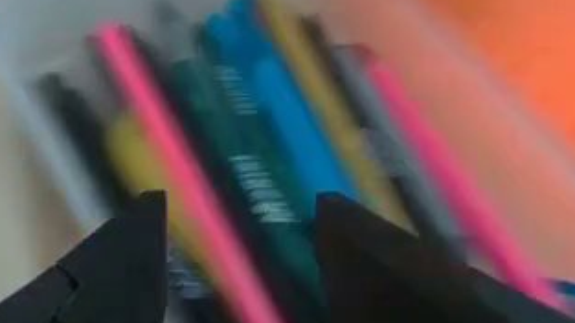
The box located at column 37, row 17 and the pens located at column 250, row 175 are 10 cm apart.
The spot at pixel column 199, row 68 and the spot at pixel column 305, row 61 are 4 cm apart.
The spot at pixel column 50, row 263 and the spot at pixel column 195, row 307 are 4 cm apart.
